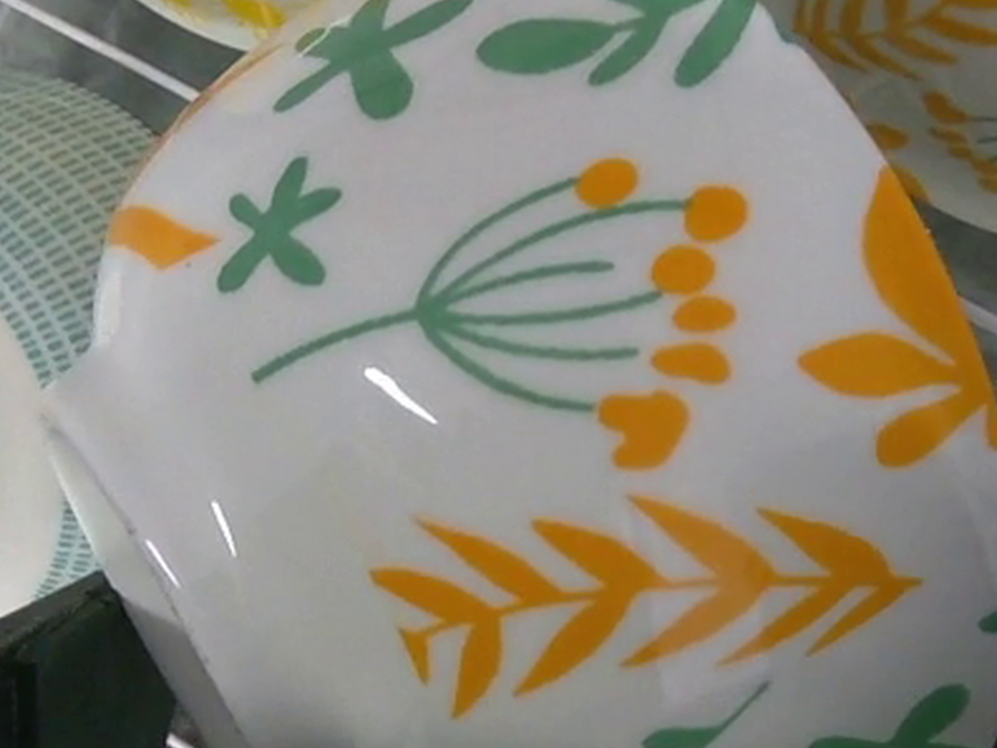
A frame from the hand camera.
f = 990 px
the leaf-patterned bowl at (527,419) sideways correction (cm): right 0.3
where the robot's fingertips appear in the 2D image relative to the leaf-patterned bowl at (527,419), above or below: below
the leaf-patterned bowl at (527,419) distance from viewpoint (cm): 7.2
